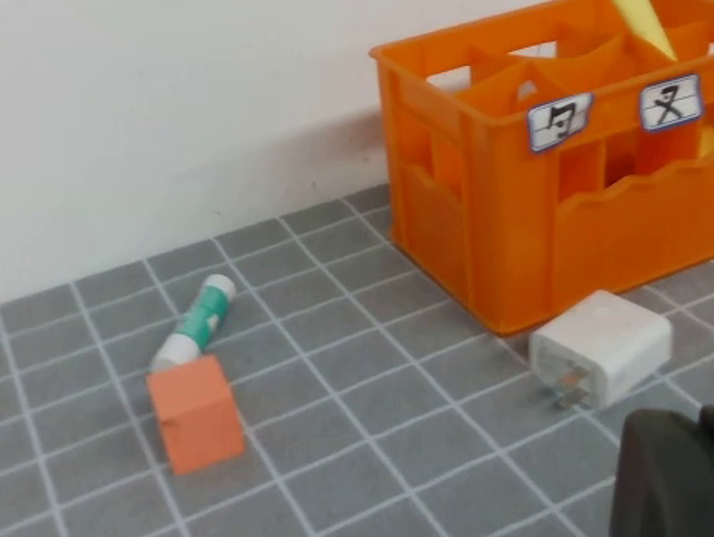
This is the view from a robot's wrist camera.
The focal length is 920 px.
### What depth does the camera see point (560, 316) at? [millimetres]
Approximately 514 mm.

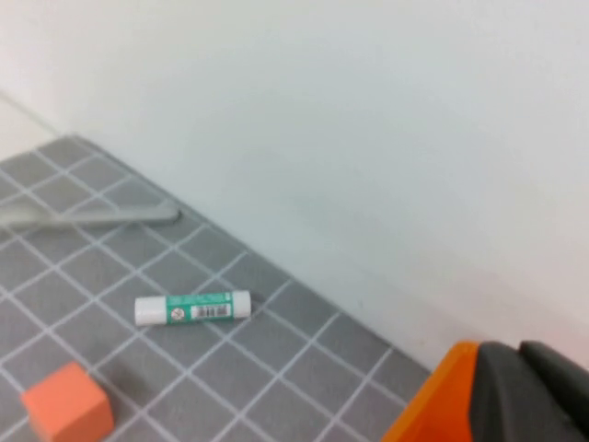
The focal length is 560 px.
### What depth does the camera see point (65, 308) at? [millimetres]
Approximately 404 mm.

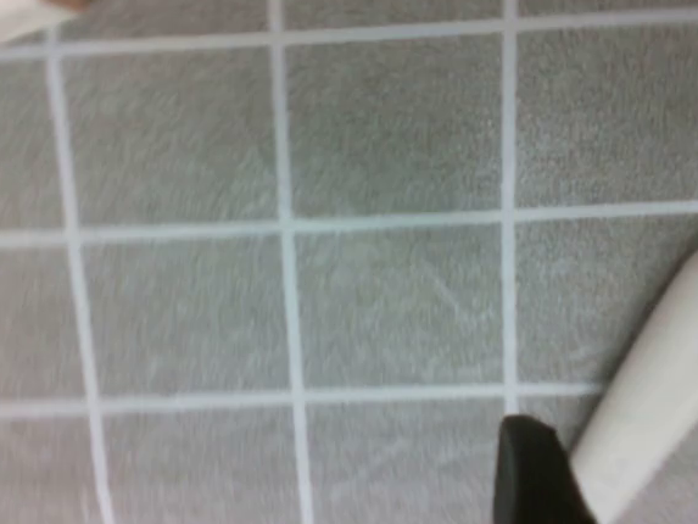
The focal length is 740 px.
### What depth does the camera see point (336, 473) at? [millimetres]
Approximately 172 mm.

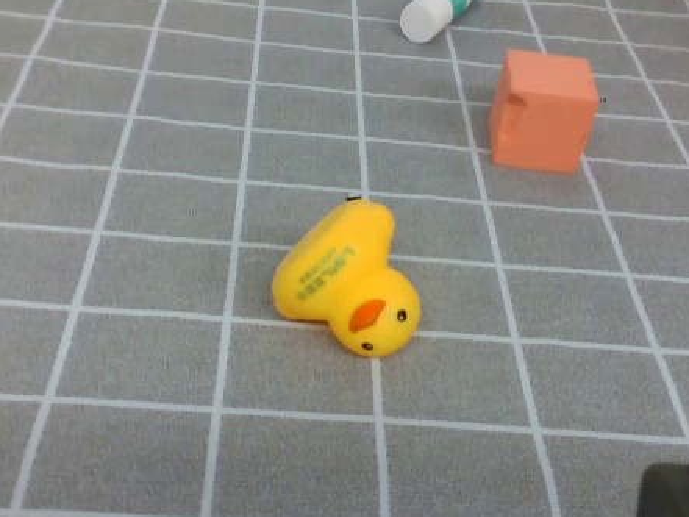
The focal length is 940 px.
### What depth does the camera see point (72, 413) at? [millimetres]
Approximately 291 mm.

